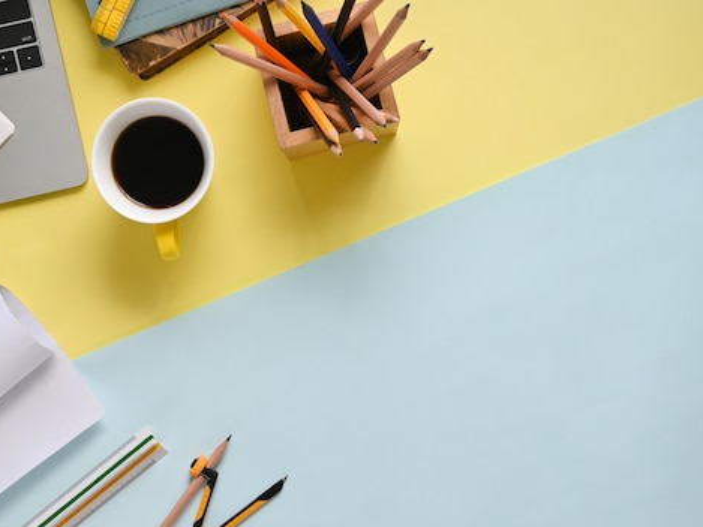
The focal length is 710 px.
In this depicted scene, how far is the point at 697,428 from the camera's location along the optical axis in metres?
0.58

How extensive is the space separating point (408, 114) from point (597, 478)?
34 centimetres

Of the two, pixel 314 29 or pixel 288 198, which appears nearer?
pixel 314 29

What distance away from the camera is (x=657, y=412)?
1.92ft

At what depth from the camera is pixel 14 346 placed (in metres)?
0.55

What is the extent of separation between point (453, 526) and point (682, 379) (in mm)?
228

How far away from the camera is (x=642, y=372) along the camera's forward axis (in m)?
0.59

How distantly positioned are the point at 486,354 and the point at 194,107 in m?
0.32

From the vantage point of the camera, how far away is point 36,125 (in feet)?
1.90

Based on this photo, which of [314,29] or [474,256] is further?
[474,256]

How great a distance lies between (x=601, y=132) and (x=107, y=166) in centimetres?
39

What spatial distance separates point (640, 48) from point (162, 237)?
0.41 m

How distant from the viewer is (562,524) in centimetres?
58

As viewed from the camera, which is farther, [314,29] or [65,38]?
[65,38]

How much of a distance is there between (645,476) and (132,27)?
56cm

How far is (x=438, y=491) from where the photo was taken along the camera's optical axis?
1.93 feet

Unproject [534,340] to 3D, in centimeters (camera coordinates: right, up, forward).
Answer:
(15, -6, 59)

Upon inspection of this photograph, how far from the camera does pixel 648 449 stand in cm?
59

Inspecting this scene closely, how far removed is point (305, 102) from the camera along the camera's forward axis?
50 cm

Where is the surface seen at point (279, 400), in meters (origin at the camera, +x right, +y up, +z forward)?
(-0.06, -0.11, 0.59)

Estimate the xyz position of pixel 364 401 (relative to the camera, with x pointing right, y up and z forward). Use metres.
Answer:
(0.01, -0.11, 0.59)
